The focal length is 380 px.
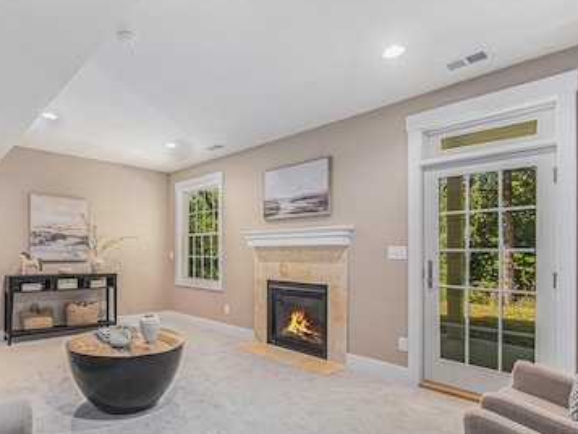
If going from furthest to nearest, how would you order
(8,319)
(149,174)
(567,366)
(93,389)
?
(149,174)
(8,319)
(567,366)
(93,389)

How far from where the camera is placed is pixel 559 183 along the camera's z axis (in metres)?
3.13

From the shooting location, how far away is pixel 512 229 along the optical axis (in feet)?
10.9

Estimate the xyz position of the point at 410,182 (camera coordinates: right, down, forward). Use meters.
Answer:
(0.97, -0.27, 3.70)

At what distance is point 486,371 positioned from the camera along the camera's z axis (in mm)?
3312

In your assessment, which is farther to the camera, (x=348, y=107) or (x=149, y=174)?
(x=149, y=174)

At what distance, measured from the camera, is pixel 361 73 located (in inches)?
128

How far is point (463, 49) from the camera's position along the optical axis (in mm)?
3048

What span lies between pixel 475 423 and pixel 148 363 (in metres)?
1.74

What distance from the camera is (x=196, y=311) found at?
5.55 m

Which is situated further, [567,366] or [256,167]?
[256,167]

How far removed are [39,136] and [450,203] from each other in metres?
4.37

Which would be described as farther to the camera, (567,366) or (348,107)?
(348,107)

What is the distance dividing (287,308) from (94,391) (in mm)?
2674

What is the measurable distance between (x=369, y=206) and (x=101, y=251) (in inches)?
147

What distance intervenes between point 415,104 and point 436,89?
0.59 feet

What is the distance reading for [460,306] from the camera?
3.47 meters

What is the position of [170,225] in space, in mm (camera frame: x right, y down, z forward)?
(-2029, 160, 6050)

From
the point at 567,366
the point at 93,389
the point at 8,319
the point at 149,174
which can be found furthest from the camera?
the point at 149,174

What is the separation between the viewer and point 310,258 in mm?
4334

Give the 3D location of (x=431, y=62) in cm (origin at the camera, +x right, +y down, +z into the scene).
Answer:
(94, -108, 319)

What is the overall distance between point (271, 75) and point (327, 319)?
8.07 feet

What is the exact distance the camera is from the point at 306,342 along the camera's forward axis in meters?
4.26
